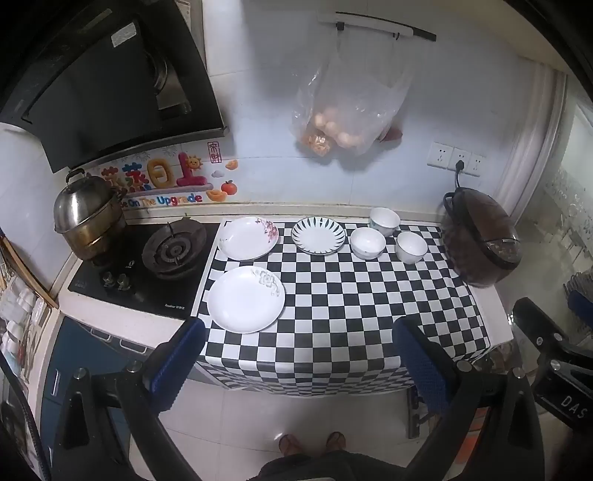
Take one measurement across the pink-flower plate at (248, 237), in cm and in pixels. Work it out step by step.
Actual size ≈ 19.1 cm
Edges: (217, 240), (279, 236)
Apparent size = sqrt((279 - 217)^2 + (240 - 236)^2) = 62 px
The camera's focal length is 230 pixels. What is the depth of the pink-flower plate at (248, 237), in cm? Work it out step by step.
Depth = focal length * actual size / apparent size = 230 * 19.1 / 62 = 70.9 cm
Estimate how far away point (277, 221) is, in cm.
73.3
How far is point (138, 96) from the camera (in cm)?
34.3
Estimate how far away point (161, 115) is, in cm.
40.7
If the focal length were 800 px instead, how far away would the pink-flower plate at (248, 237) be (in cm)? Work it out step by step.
Depth = focal length * actual size / apparent size = 800 * 19.1 / 62 = 246.5 cm
